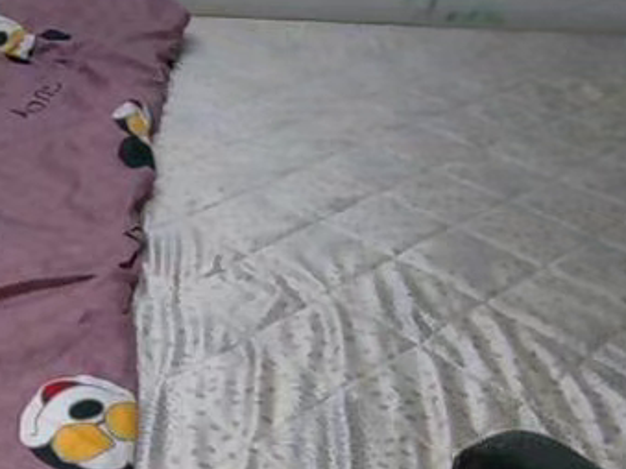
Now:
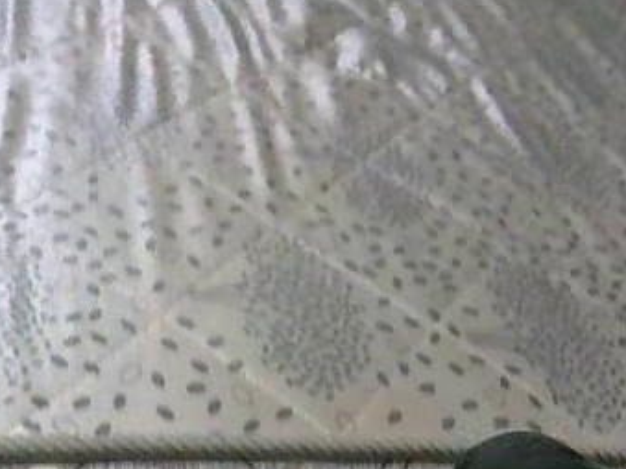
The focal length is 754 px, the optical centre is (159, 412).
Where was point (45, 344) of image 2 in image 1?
out of view
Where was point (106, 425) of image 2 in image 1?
out of view
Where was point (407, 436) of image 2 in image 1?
out of view
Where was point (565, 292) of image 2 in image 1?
out of view
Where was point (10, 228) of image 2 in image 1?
out of view
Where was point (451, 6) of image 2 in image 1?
out of view
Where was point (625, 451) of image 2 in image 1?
out of view
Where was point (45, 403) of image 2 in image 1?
out of view
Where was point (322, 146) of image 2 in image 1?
out of view
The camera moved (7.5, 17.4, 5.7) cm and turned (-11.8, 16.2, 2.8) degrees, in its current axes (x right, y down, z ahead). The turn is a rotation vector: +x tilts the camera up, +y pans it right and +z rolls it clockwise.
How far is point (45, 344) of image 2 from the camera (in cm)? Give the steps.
Same point in image 1: out of view, so can't triangulate
Depth: about 32.7 cm
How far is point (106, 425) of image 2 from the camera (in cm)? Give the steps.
Same point in image 1: out of view, so can't triangulate
Depth: about 31.1 cm
